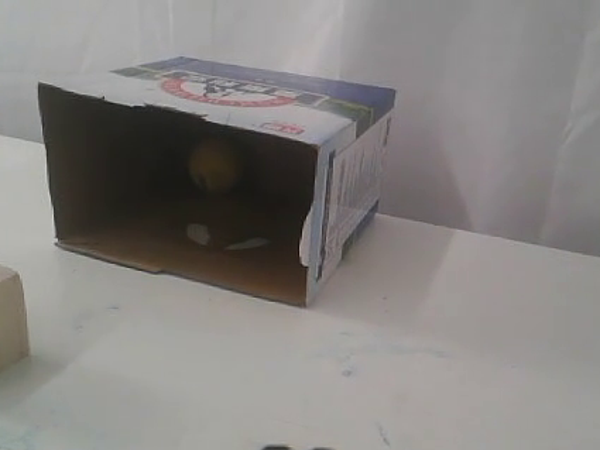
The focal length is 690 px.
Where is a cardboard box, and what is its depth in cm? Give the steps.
Position in the image: (127, 130)
Endpoints: (47, 151), (377, 201)
Size in the image = √((377 - 47)² + (201 - 151)²) = 334 px
Physical size ≈ 31.0 cm
Distance from the camera = focal length · physical size / size in the image = 690 · 31.0 / 334 = 64.0 cm
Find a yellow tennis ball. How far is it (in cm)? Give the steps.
Position in the image: (216, 161)
Endpoints: (216, 137), (216, 193)
Size in the image = 193 - 137 = 56 px
Physical size ≈ 5.9 cm
Distance from the camera = focal length · physical size / size in the image = 690 · 5.9 / 56 = 72.7 cm
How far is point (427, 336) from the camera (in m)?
0.535
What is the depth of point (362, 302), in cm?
57.4
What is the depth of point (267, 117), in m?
0.533
